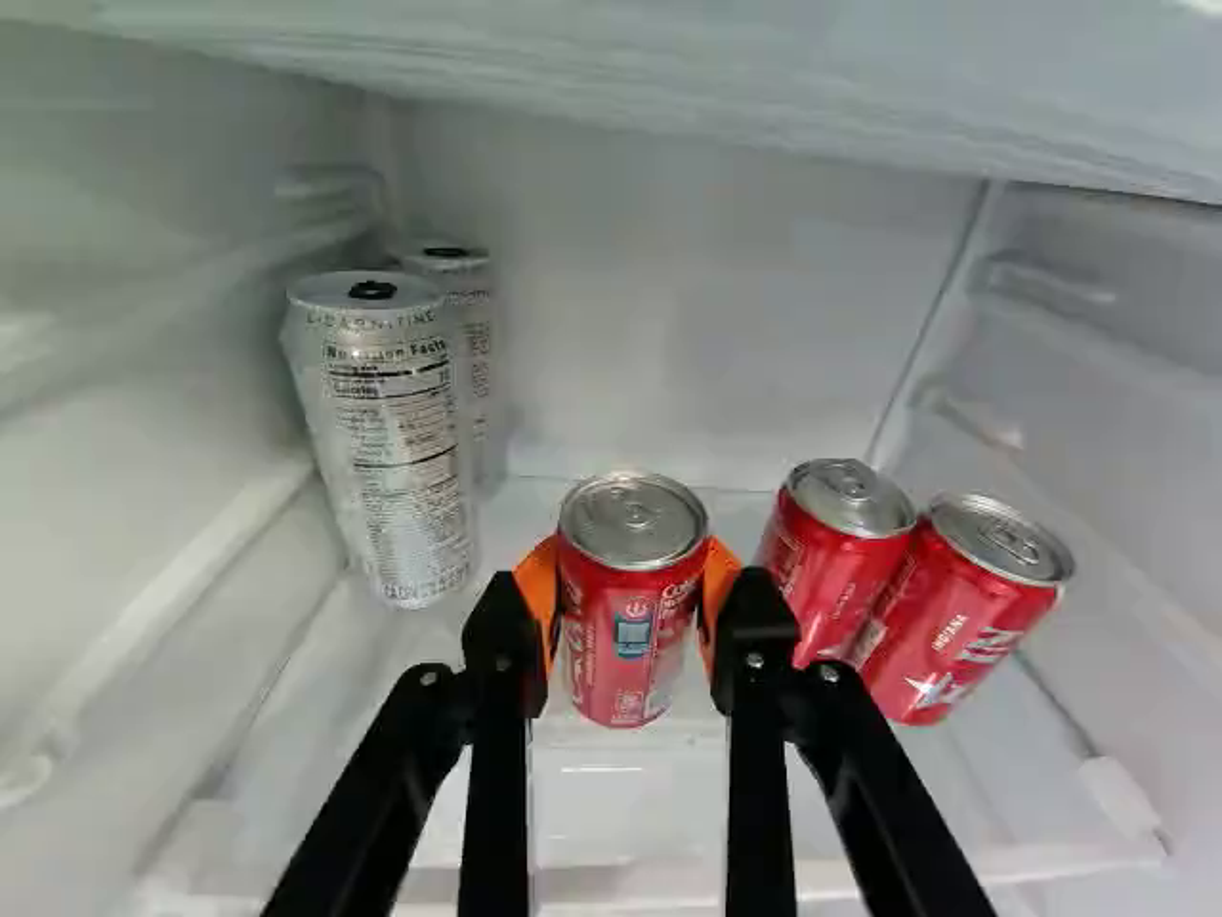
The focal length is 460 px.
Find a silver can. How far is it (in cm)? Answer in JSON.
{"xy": [367, 339], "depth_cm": 16.4}
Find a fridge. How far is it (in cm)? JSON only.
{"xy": [909, 239], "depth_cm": 28.8}
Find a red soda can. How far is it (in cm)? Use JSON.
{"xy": [842, 520], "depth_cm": 18.0}
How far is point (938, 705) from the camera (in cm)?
21.0
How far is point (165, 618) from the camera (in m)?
0.144
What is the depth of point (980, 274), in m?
0.292
